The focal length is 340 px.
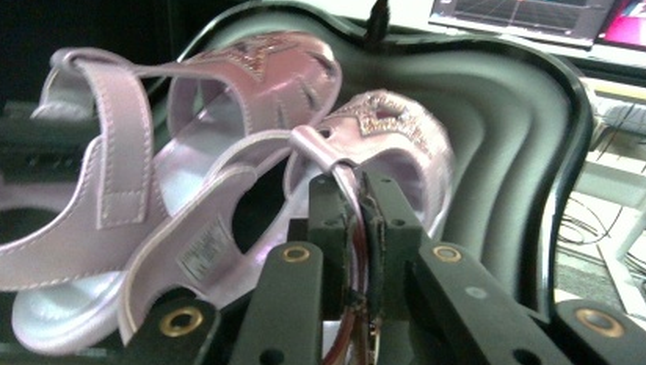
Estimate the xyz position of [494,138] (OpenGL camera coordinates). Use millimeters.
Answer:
(98, 25, -194)

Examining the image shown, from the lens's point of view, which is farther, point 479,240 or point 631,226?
point 631,226

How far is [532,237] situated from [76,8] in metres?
1.29

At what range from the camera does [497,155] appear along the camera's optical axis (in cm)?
18.7

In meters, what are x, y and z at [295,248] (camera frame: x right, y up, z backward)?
(-0.006, -0.014, -0.072)

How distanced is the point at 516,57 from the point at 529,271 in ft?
0.49

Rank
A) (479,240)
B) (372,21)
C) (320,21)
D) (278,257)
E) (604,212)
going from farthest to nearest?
(604,212), (320,21), (372,21), (479,240), (278,257)

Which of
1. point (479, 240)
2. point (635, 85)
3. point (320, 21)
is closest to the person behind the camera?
point (479, 240)

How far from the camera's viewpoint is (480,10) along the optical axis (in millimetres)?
1301

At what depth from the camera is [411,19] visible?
4.542ft

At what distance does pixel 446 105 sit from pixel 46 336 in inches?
8.52

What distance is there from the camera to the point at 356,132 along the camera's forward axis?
134 mm

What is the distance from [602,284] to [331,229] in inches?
66.02

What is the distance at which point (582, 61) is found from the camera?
4.152 feet

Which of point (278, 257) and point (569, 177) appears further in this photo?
point (569, 177)

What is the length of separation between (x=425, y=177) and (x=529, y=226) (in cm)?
6.6

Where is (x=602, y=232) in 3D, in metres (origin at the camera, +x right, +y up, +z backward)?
(1.314, -0.236, -1.598)

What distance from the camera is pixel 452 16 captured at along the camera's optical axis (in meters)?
1.34

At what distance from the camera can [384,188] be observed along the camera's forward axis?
0.10 m

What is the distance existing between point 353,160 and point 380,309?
54mm

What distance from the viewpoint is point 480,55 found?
23.2cm

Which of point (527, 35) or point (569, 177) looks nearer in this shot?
point (569, 177)

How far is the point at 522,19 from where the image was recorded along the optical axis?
1.28 metres
